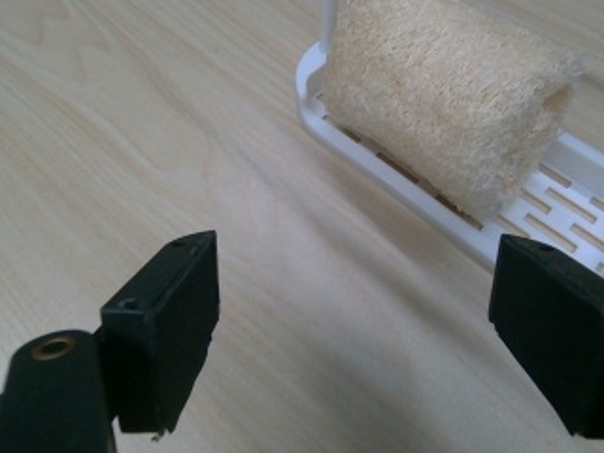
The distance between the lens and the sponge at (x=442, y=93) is 4.9 in.
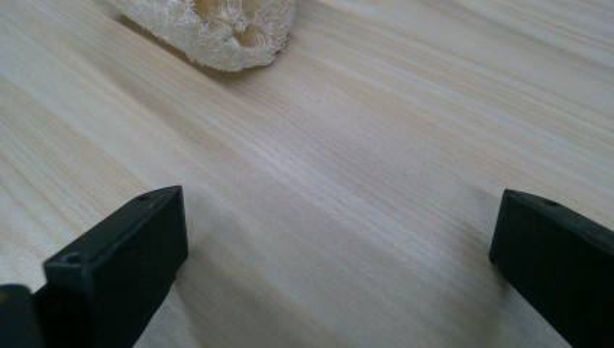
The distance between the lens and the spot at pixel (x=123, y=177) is 4.2 in.
